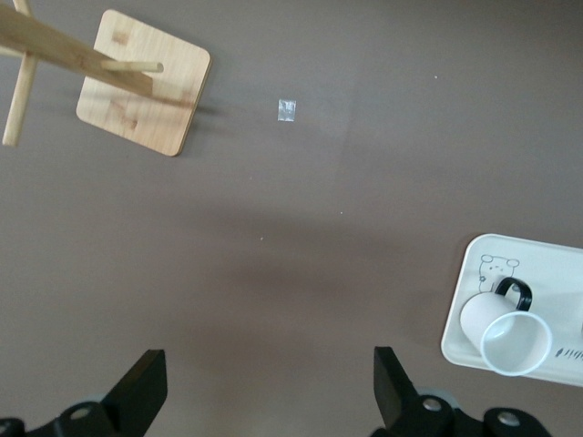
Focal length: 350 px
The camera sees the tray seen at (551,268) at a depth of 53.8 cm.
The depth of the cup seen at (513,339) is 53.8 cm.
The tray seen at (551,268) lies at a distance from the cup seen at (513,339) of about 12.4 cm.
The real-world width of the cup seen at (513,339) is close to 8.9 cm.
